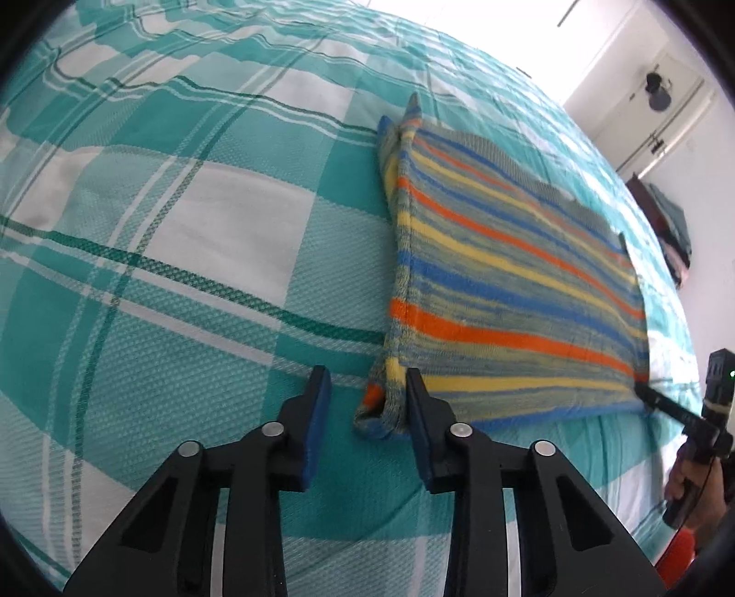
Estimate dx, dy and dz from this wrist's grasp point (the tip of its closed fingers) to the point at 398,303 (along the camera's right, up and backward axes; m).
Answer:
(0.016, 0.035, 0.000)

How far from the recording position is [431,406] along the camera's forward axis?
89 mm

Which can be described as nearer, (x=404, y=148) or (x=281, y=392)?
(x=281, y=392)

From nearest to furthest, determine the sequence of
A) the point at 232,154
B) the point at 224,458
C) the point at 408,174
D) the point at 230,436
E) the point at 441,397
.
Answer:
the point at 224,458
the point at 230,436
the point at 441,397
the point at 232,154
the point at 408,174

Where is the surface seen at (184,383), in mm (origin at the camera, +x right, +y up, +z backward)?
(-69, -30, -90)

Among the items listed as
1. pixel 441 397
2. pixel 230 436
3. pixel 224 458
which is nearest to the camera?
pixel 224 458

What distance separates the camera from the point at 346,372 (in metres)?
0.12

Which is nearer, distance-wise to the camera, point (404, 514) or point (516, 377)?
point (404, 514)

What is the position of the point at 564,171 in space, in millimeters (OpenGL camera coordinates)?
(318, 211, -330)

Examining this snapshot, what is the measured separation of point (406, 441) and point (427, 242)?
0.11 meters

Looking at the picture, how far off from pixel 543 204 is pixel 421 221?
0.19m

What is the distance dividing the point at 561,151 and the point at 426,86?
311 mm

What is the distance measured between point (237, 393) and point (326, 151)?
0.16 m

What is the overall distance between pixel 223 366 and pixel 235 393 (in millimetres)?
12

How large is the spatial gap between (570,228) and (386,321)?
0.877ft

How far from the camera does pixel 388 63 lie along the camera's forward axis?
0.30 metres

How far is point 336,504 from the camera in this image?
8.9 cm

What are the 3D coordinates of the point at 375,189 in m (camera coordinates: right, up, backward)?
(0.008, 0.074, -0.173)

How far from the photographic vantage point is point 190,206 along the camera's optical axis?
12.1cm

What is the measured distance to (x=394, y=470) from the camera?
0.10m

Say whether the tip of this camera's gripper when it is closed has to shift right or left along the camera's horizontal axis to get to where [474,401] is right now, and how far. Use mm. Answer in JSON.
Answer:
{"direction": "right", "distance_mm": 55}

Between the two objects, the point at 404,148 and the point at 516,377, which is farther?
the point at 404,148

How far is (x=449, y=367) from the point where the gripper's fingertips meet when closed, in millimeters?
42

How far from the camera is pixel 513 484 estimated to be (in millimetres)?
62

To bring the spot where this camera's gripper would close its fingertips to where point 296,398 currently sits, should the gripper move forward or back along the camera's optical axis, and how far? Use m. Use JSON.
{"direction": "back", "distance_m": 0.040}

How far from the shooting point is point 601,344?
18.5 cm

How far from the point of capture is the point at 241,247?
0.405ft
